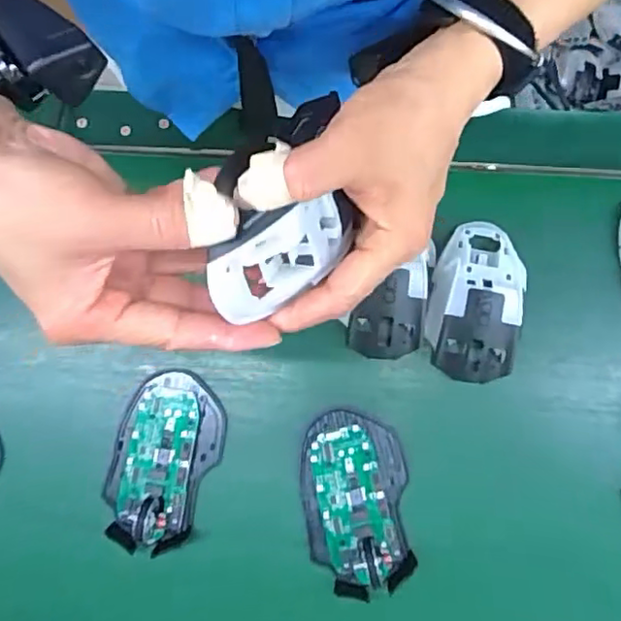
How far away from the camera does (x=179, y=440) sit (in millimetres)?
460

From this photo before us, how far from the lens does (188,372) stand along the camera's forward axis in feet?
1.54

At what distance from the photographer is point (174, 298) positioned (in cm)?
28.0

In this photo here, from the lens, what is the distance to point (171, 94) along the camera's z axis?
0.41m

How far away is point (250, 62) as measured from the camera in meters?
0.33

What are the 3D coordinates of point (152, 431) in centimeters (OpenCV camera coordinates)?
(-11.1, 7.9, 46.2)

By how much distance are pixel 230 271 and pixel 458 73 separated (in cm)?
12.8

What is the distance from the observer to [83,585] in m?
0.50

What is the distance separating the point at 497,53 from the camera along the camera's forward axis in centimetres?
24.9

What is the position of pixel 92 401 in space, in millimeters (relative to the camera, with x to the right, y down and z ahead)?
(-160, 60, 478)

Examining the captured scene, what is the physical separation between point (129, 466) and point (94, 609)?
0.390 feet

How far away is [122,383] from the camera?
1.558 feet

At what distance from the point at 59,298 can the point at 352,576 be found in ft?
0.97

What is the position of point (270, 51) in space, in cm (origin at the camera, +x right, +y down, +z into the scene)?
(-2.3, -15.3, 33.8)

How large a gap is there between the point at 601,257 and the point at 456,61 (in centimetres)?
28.0

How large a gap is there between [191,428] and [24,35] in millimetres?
291

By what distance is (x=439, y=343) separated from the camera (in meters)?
0.45
